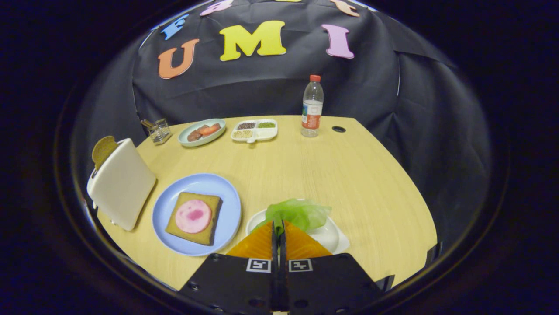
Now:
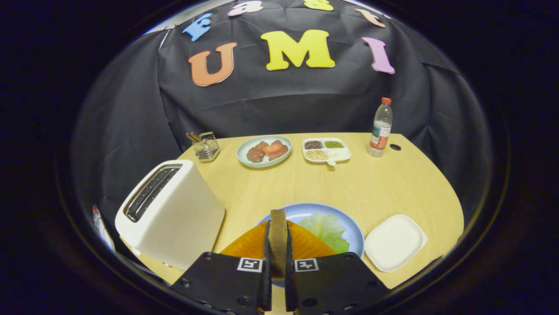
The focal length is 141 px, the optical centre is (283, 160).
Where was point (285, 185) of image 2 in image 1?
[204, 160]
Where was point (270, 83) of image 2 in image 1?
[222, 72]
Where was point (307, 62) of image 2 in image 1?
[258, 51]
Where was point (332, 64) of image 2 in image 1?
[283, 52]
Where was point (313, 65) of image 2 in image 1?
[264, 54]
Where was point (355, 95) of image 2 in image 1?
[305, 80]
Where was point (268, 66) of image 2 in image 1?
[221, 57]
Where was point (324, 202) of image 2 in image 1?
[228, 175]
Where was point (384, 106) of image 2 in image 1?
[313, 83]
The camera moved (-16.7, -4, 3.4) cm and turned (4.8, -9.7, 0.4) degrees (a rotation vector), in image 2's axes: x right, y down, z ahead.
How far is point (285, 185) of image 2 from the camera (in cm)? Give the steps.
Same point in image 1: (204, 160)
Lens distortion: too large to triangulate
Depth ~ 35.9 cm
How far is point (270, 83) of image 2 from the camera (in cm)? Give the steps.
Same point in image 1: (222, 72)
Lens distortion: too large to triangulate
Depth ~ 62.0 cm
